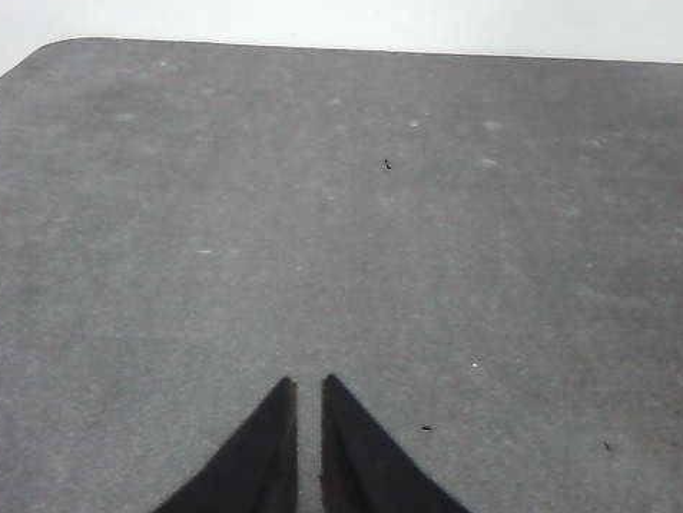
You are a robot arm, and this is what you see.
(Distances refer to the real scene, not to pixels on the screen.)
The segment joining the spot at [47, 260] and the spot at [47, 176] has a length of 101 mm.
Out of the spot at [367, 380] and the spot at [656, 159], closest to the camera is the spot at [367, 380].
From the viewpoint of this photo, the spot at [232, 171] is 454 mm away.
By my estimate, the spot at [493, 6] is 684 mm from the camera.
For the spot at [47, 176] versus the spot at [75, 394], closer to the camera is the spot at [75, 394].
